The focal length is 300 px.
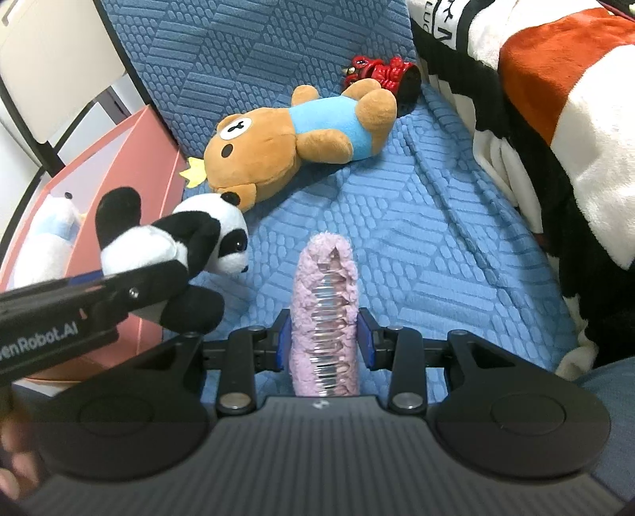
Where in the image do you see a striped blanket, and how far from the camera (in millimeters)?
[556, 120], 141 millimeters

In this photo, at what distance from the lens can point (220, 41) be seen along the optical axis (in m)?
0.246

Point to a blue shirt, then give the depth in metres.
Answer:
(324, 116), 0.264 metres

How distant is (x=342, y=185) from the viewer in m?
0.297

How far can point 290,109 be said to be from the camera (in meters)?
0.273

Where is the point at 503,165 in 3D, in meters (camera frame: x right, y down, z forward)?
(0.168, -0.079, 0.227)

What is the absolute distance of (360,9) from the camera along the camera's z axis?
0.763ft

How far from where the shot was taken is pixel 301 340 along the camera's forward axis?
0.397 ft

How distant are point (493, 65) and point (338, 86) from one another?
0.613 feet

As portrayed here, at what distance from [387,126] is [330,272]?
0.650ft

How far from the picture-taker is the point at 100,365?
15.4 centimetres

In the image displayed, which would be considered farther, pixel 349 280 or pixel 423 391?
pixel 349 280

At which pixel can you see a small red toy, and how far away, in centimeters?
(381, 73), 28.8 centimeters

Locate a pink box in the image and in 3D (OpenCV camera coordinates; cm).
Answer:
(131, 159), at (-21.0, -10.0, 26.0)

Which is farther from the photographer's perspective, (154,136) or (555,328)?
(154,136)

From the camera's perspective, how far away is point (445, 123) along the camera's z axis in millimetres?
300

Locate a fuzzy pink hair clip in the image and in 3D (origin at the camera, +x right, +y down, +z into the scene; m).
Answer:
[324, 313], at (0.001, 0.027, 0.123)

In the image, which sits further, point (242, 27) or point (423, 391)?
point (242, 27)

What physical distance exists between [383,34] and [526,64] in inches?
6.79

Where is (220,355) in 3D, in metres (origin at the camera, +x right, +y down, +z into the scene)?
(-0.032, 0.033, 0.083)

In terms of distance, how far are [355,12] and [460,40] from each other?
0.114 m

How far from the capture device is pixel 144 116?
0.293 m
